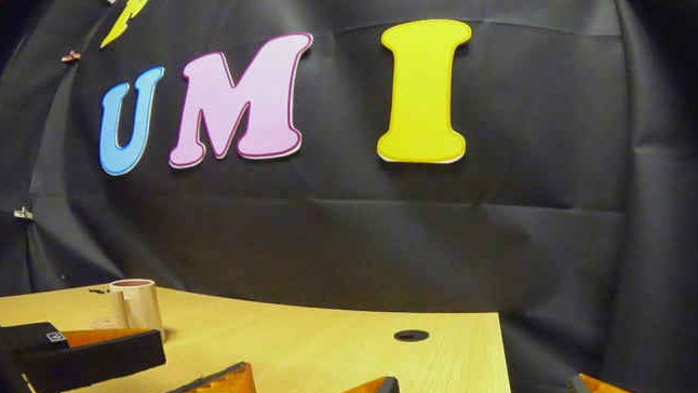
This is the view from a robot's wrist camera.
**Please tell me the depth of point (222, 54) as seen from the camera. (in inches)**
It's about 29.1in away.

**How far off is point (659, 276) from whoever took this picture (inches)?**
About 13.1in.

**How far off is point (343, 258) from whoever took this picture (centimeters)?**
It's about 66.4cm away.

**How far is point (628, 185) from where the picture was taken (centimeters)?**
About 41.2cm from the camera.

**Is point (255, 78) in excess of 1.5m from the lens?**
no

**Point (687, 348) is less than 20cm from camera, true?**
no

